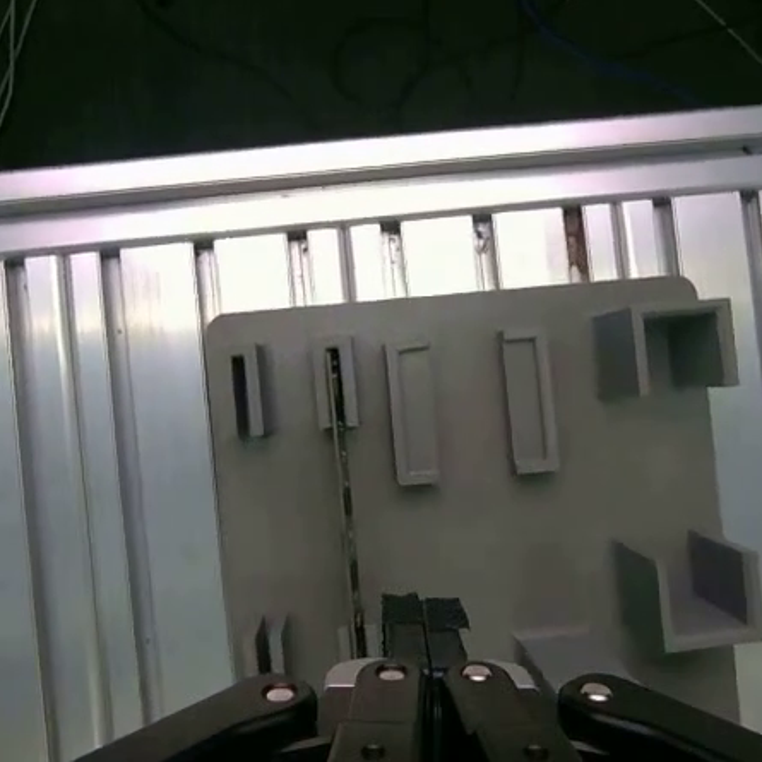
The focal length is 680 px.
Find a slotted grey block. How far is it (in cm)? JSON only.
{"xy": [660, 346], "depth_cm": 28.6}
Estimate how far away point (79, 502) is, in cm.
28.2
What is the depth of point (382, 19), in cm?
113.5
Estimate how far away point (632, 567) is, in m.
0.266
